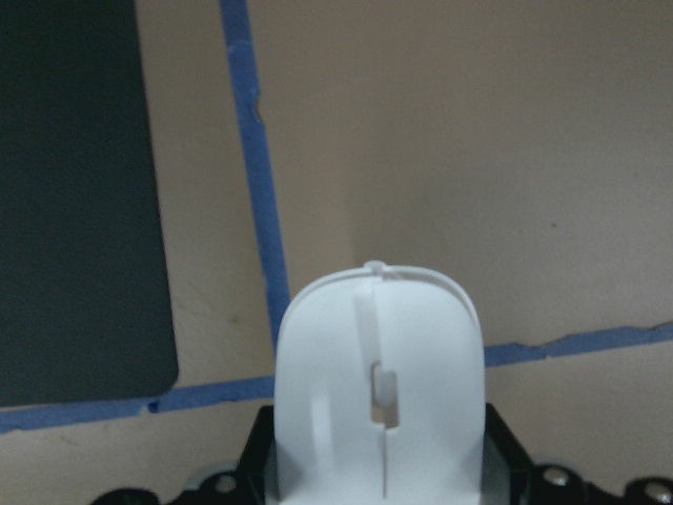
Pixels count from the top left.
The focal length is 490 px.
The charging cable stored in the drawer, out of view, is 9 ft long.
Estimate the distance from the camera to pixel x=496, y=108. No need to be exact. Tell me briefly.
The camera depth at pixel x=496, y=108 is 20 cm.
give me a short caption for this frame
White mouse at the gripper over a taped tabletop
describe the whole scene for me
The wrist camera looks down at a tan surface marked with crossing strips of blue tape. A white computer mouse sits at the bottom centre between dark gripper parts. A dark, flat pad with a rounded corner is on the left.
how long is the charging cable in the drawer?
9 ft
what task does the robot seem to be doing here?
It seems to be picking up or moving a white mouse, possibly to put it on the dark pad.
